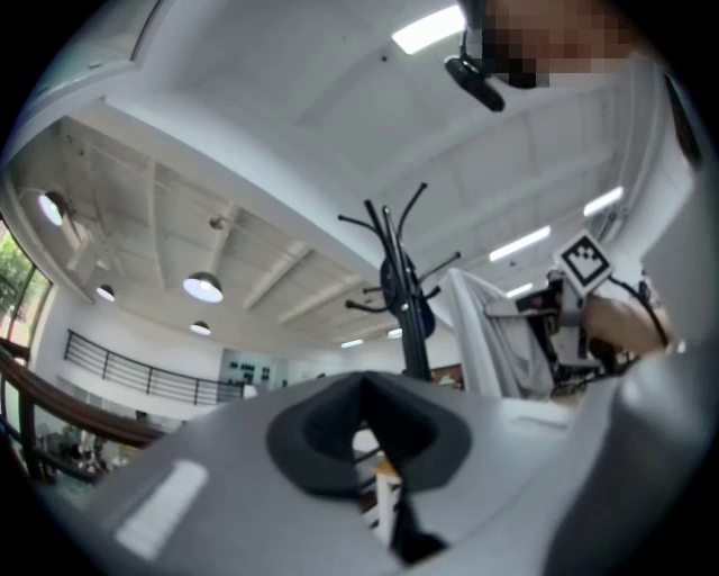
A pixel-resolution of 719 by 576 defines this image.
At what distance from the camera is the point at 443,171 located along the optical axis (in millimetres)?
1633

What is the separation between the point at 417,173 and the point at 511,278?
3341 mm

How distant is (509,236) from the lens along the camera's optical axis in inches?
92.13

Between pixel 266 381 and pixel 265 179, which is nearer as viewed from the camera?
pixel 265 179

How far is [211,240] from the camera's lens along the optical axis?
202.9 cm

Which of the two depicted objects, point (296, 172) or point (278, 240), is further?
point (278, 240)

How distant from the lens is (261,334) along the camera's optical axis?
413.5 cm

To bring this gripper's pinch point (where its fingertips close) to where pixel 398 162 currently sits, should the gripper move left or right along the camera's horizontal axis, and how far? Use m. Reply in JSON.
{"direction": "right", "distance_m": 0.420}

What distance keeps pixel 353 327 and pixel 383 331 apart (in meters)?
0.932

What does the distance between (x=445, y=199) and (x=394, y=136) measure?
1.041 meters

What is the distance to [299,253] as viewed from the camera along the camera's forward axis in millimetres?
2509

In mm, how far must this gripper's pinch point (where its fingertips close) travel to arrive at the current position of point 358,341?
5452

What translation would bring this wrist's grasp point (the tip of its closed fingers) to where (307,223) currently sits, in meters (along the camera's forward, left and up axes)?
(0.781, 0.299, 0.429)

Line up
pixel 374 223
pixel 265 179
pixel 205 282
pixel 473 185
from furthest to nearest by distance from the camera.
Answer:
1. pixel 473 185
2. pixel 205 282
3. pixel 265 179
4. pixel 374 223

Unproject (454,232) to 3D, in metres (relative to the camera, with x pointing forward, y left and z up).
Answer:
(2.377, -1.493, 0.910)

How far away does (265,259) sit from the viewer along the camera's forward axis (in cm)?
268.7

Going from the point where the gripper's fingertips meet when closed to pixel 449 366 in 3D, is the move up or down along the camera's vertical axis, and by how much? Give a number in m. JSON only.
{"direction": "down", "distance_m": 1.996}

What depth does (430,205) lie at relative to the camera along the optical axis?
2021 millimetres

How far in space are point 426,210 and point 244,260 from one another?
9.994 ft

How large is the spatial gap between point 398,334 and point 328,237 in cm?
426.7

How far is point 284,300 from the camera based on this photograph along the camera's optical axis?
3790 millimetres

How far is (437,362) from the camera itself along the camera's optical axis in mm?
4219

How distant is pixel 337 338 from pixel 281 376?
212.0cm

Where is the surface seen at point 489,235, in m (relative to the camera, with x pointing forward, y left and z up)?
(2.372, -2.190, 0.921)

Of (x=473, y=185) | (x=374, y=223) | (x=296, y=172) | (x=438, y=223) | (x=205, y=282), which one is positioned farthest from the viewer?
(x=438, y=223)

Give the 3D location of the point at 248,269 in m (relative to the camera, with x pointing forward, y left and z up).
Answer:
(2.835, 2.067, 0.390)
